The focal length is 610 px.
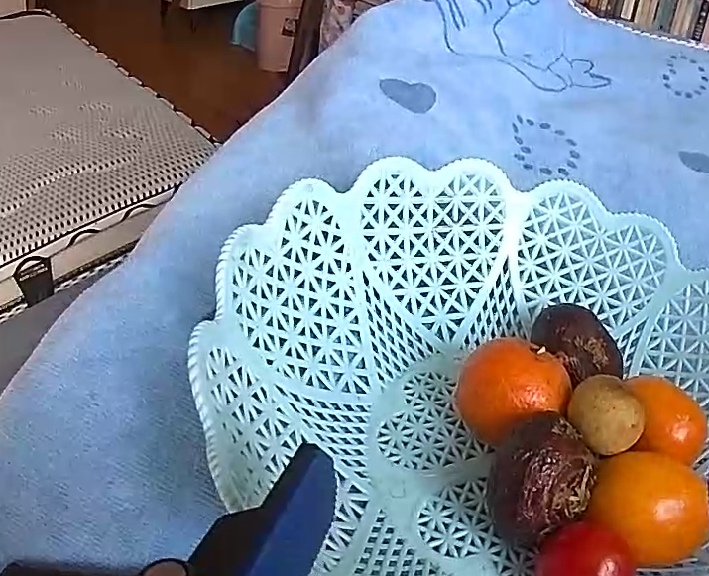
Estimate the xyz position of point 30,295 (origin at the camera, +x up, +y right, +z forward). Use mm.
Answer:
(-10, -526, 879)

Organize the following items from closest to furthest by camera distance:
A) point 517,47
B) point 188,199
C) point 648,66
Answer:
1. point 188,199
2. point 517,47
3. point 648,66

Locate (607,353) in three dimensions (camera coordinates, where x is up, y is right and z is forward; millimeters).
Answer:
(-25, 96, 219)

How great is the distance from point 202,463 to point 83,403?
0.044 m

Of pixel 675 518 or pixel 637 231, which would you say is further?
pixel 637 231

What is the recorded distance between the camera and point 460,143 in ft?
1.055

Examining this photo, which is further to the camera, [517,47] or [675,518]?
[517,47]

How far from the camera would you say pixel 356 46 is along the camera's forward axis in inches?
14.04

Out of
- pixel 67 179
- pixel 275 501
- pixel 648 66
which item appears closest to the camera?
pixel 275 501

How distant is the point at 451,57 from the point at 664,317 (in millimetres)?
239

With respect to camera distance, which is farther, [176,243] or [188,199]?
[188,199]

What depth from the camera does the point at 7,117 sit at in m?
1.211

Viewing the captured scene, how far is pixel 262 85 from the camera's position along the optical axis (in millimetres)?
2309

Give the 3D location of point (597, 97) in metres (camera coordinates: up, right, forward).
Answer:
(0.158, 0.191, 0.452)

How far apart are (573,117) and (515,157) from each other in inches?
3.46

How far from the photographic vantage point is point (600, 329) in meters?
0.226

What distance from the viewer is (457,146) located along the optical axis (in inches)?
12.54

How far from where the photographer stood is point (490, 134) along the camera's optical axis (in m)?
0.350

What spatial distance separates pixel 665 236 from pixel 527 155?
14.2 centimetres

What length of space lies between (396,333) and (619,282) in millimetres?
100

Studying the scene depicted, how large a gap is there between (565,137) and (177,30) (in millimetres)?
2918

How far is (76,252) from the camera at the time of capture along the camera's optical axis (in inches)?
36.15

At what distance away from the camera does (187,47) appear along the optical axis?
8.649 feet
